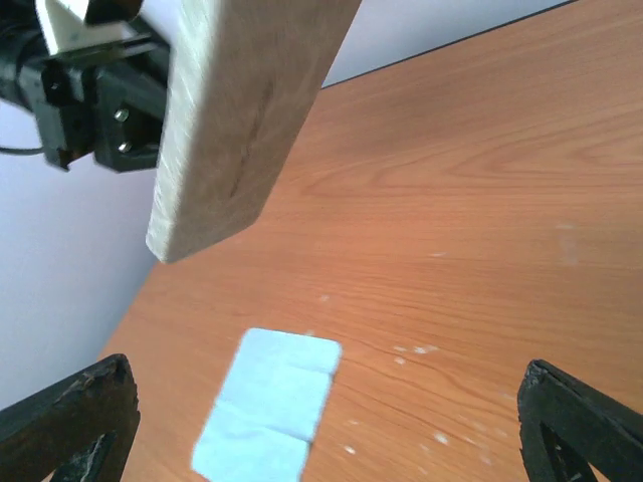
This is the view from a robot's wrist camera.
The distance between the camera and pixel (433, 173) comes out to 0.368 metres.
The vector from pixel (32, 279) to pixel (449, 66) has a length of 0.677 metres.
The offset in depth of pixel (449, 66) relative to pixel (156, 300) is -0.152 metres.
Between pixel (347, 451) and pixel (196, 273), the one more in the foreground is pixel (347, 451).
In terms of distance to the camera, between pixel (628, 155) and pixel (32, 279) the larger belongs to pixel (32, 279).
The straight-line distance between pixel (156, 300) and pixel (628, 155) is 0.587 metres.
